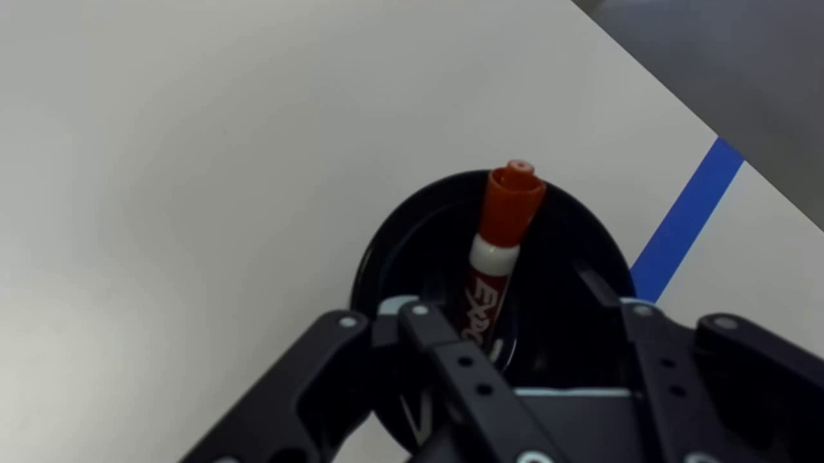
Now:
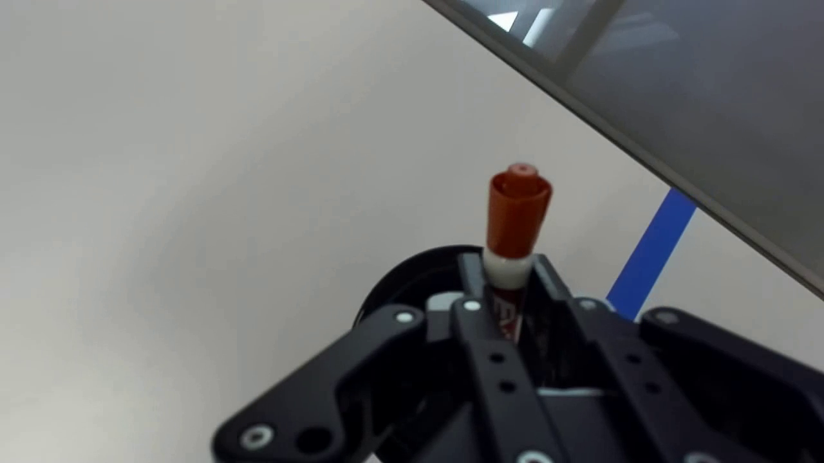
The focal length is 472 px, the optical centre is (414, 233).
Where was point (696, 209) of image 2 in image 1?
[744, 163]
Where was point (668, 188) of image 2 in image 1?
[715, 136]
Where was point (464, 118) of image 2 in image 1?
[489, 37]
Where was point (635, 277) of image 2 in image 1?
[670, 239]
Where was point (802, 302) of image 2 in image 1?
out of view
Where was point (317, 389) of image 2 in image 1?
on the gripper
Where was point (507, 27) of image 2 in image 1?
out of view
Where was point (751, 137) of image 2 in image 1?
[762, 108]
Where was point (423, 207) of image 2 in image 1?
[435, 139]
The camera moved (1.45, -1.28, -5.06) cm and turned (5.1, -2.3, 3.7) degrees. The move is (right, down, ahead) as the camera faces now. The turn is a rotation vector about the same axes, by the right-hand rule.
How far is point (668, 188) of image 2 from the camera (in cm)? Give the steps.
In image 1: (715, 136)
Lens distortion: small
With the camera's turn undone = (715, 136) rotated by (-5.1, 2.3, -3.7) degrees = (731, 157)
Parallax in x = 731 - 668 = 63 px
Pixels from centre = 731 - 414 = 317 px
Depth = (focal length · move right - pixels from centre · move ahead) / parallax = (472 · 1.45 - 317 · (-5.06)) / 63 = (684.4 - (-1604.02)) / 63 = 2288.42 / 63 = 36.3 cm
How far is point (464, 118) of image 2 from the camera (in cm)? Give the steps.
In image 1: (489, 37)
Lens distortion: small
With the camera's turn undone = (489, 37) rotated by (-5.1, 2.3, -3.7) degrees = (495, 79)
Parallax in y = 79 - 118 = -39 px
Pixels from centre = 79 - 233 = -154 px
Depth = (focal length · move down - pixels from centre · move ahead) / parallax = (472 · (-1.28) - (-154) · (-5.06)) / (-39) = (-604.16 - 779.24) / (-39) = -1383.4 / (-39) = 35.5 cm
